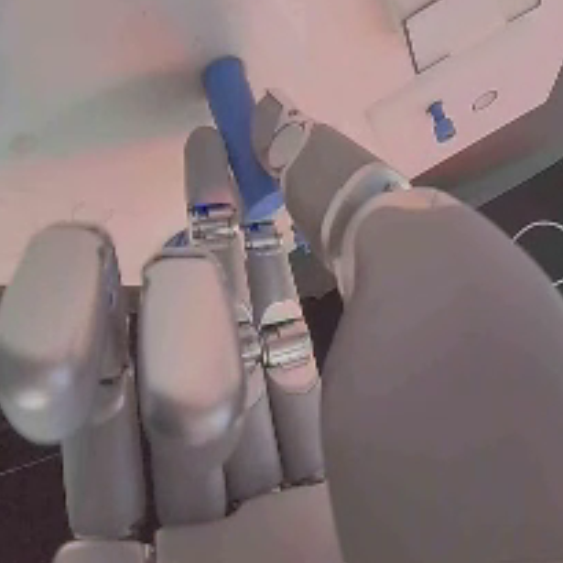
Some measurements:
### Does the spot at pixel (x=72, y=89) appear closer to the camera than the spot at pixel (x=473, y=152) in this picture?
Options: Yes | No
Yes

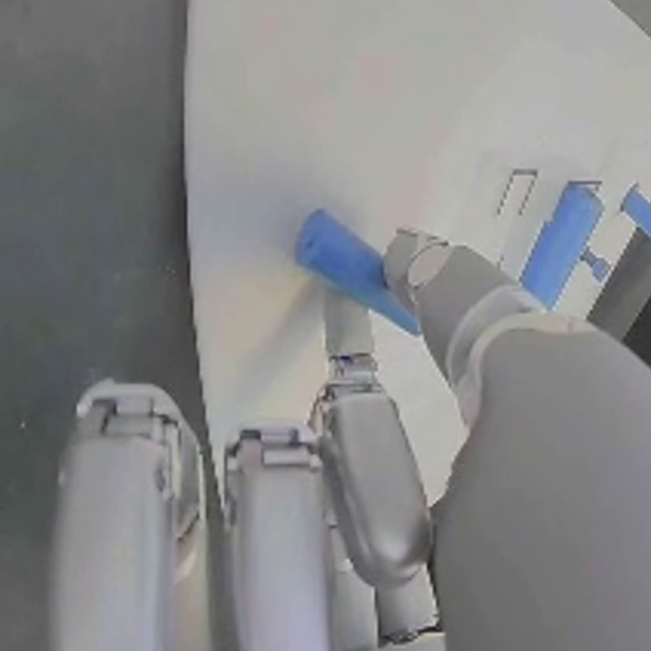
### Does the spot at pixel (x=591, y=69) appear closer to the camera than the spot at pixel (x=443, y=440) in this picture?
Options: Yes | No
Yes

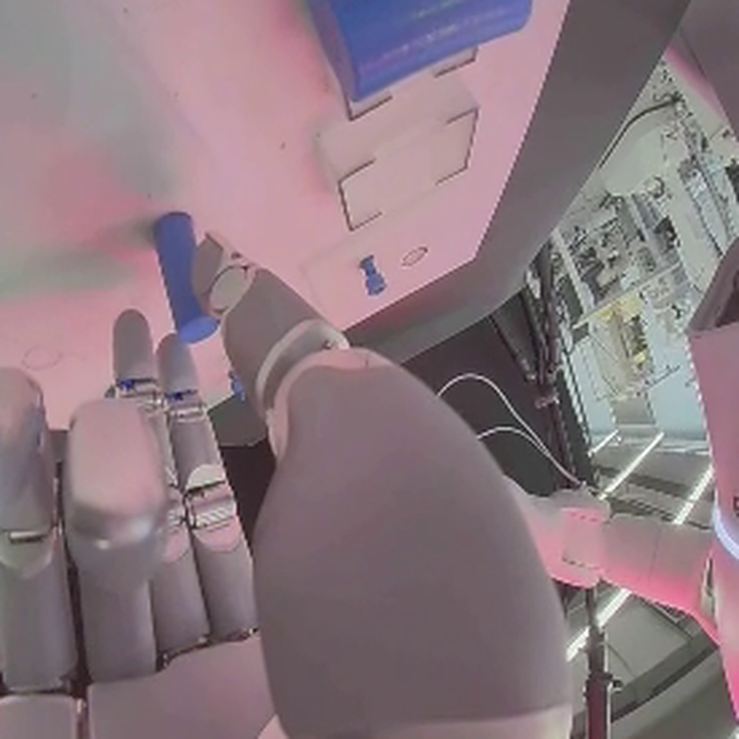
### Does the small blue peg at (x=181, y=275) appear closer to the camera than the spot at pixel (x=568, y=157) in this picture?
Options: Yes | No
Yes

